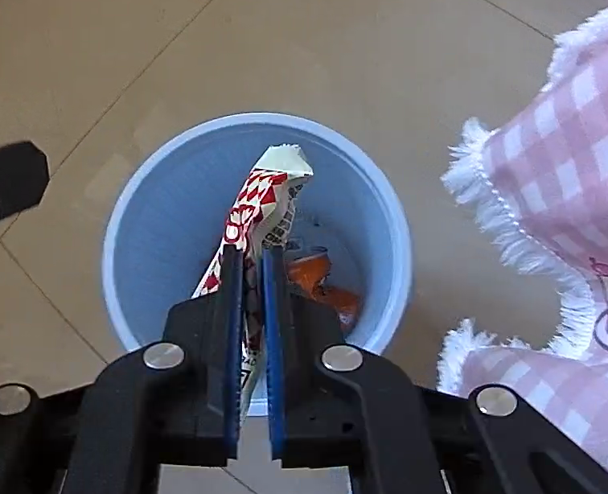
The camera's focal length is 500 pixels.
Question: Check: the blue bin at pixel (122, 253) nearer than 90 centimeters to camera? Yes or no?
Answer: Yes

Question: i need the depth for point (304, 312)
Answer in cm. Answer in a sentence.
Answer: The depth of point (304, 312) is 9.9 centimeters.

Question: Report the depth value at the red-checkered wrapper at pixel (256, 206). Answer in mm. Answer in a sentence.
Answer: The z-distance from the camera to the red-checkered wrapper at pixel (256, 206) is 126 millimeters.

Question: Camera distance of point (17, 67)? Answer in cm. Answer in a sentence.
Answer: In this image, the depth of point (17, 67) is roughly 72.0 centimeters.

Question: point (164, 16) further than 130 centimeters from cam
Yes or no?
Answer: No

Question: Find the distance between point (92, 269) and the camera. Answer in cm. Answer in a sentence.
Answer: Point (92, 269) sits 64.3 centimeters from the camera.

